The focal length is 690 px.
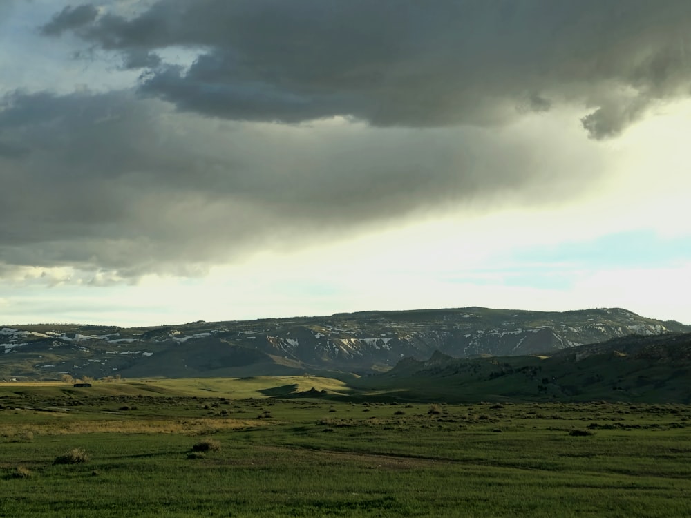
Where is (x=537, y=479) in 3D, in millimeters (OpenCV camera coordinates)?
(10740, 12322, 38344)

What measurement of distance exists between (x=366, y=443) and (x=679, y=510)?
3069 centimetres

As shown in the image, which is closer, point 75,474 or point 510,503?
point 510,503

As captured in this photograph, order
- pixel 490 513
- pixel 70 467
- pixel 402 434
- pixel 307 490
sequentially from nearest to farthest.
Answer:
pixel 490 513 < pixel 307 490 < pixel 70 467 < pixel 402 434

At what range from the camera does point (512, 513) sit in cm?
2992

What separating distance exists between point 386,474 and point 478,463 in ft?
27.8

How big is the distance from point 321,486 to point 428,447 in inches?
738

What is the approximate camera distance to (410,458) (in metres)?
48.8

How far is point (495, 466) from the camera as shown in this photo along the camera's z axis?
44.6 metres

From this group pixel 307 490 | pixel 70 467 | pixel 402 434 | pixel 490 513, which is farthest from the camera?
pixel 402 434

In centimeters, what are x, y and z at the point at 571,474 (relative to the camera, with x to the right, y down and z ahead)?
(1336, 1275, 4056)

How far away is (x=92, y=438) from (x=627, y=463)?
152 ft

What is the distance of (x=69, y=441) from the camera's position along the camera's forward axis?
60.6 m

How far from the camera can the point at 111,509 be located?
31312 millimetres

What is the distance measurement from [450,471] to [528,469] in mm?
5548

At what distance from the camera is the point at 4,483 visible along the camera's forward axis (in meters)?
38.3

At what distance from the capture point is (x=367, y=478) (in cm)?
3934

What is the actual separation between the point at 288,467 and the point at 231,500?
11044 mm

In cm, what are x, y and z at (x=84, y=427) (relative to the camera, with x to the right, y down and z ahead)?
(-2950, 1903, 7769)

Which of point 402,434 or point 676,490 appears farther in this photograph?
point 402,434

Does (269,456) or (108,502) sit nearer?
(108,502)

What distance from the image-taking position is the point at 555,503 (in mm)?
31594

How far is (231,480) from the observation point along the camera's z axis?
39.0 metres
